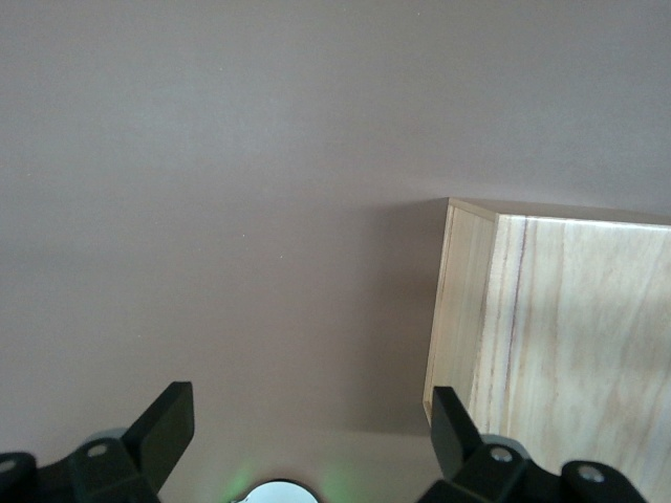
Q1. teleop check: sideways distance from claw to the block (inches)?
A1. 9.3 inches right

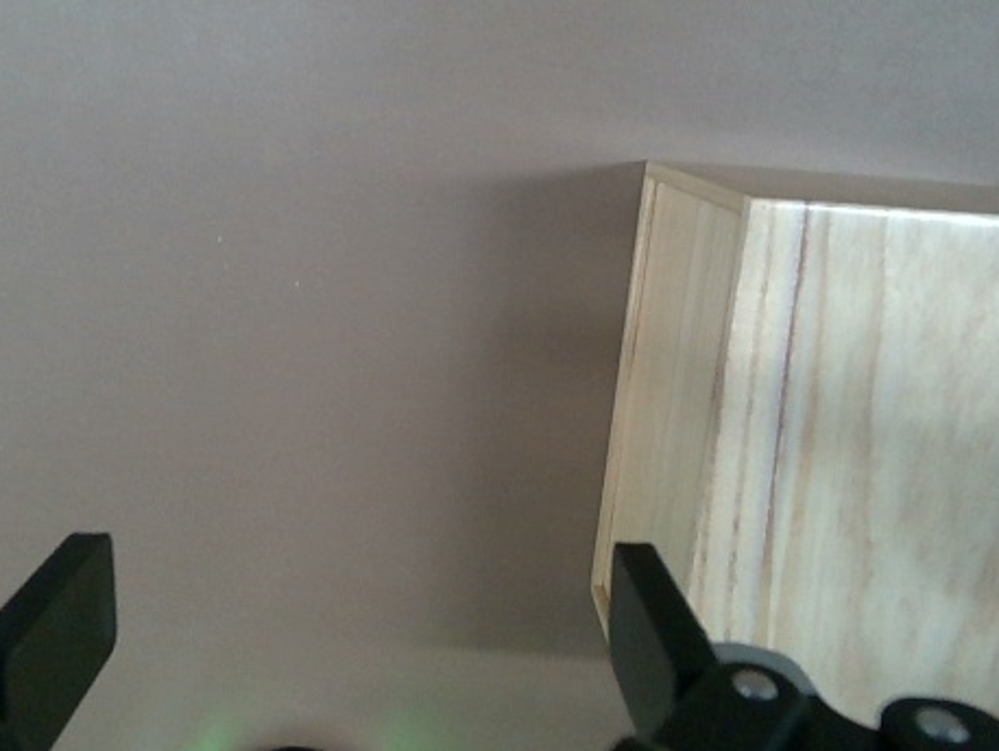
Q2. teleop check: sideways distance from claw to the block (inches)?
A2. 9.3 inches right

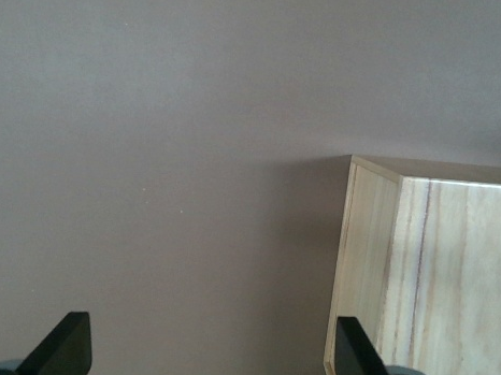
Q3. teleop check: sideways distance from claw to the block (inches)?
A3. 9.4 inches right

